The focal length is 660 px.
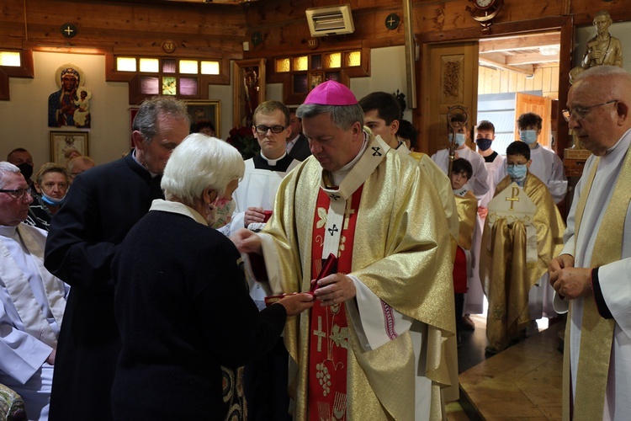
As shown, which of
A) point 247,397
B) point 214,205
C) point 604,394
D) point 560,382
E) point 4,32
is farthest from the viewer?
point 4,32

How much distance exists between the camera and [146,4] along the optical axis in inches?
371

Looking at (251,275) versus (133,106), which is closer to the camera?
(251,275)

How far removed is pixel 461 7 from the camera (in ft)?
26.1

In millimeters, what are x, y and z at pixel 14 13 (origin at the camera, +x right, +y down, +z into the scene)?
(-4065, -2655, 8875)

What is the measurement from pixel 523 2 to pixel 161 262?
267 inches

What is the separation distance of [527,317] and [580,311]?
3.42 metres

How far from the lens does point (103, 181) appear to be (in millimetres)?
2617

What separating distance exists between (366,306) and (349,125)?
72cm

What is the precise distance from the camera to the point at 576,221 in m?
2.85

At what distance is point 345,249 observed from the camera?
8.97 ft

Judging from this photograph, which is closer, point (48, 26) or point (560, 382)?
point (560, 382)

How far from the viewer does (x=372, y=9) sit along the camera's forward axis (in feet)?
28.3

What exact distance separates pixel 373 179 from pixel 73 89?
7.60 metres

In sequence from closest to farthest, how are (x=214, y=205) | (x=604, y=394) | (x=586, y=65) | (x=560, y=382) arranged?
(x=214, y=205), (x=604, y=394), (x=560, y=382), (x=586, y=65)

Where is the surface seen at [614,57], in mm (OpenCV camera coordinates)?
(2848, -1454, 6254)

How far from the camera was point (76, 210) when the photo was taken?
8.34ft

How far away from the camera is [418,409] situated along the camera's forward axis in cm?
275

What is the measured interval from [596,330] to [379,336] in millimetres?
845

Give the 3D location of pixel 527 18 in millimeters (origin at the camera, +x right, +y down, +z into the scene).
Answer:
(2427, -2187, 7504)

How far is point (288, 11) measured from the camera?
9.33 m

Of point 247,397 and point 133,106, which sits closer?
point 247,397

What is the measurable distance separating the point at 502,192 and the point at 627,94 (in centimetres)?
357
